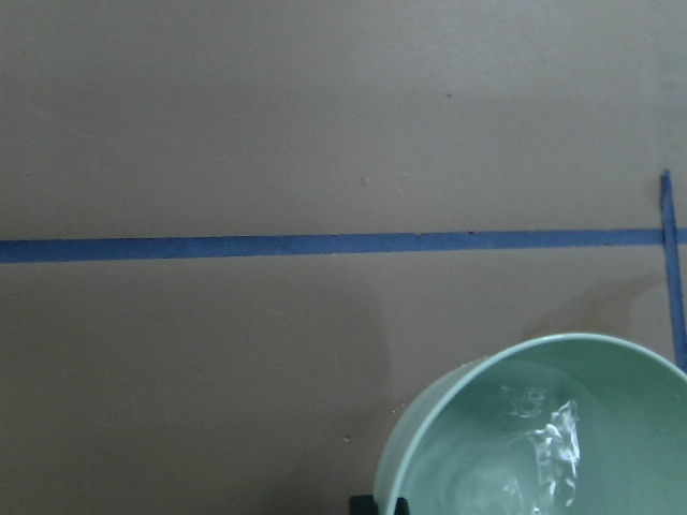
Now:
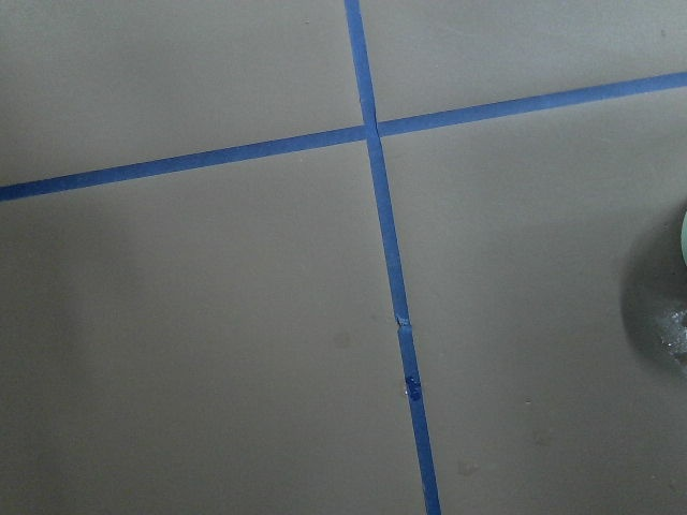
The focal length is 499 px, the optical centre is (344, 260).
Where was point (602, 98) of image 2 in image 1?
[275, 253]
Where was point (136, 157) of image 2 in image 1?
out of view
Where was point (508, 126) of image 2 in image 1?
[131, 274]
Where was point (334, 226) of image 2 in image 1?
out of view
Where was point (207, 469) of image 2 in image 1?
out of view
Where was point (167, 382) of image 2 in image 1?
out of view
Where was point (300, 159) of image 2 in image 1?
out of view
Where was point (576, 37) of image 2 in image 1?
[247, 166]
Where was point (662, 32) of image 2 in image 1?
[361, 180]
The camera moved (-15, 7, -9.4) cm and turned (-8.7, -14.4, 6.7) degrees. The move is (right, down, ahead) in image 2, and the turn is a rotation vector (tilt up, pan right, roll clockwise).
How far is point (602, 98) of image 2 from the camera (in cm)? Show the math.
Same point in image 1: (275, 253)
Lens distortion: small
With the camera's turn undone = (275, 253) rotated by (8.7, 14.4, -6.7) degrees = (396, 177)
Shift in x = 396 - 602 = -206 px
Pixels from centre = 396 - 344 = 52 px
Depth = (focal length * move right - pixels from centre * move ahead) / shift = (499 * (-15) - 52 * (-9.4)) / (-206) = (-7485 - (-488.8)) / (-206) = -6996.2 / (-206) = 34.0 cm
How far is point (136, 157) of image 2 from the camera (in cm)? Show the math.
Same point in image 1: out of view, so can't triangulate
Depth ≈ 34.2 cm
